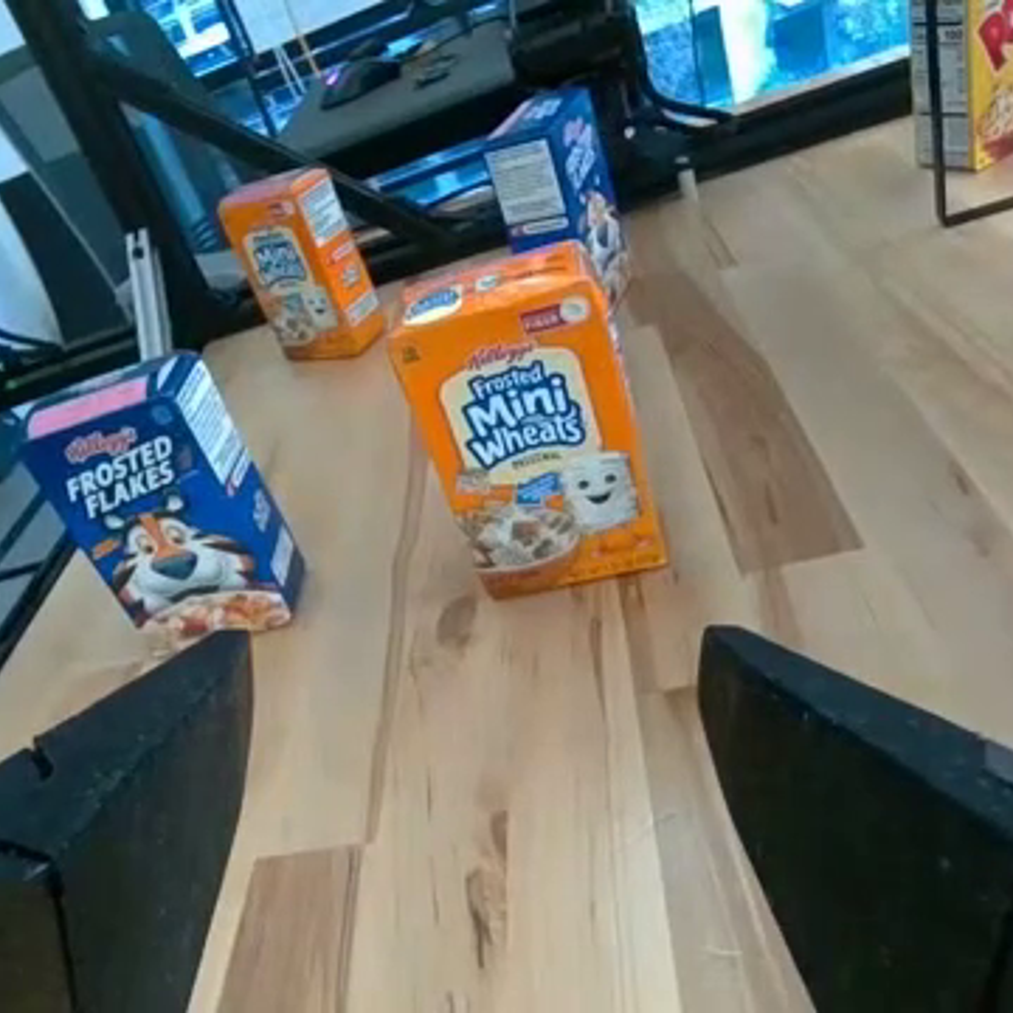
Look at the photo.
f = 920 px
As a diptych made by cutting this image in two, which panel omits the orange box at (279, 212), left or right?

right

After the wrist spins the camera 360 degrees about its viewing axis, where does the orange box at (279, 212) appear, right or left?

left

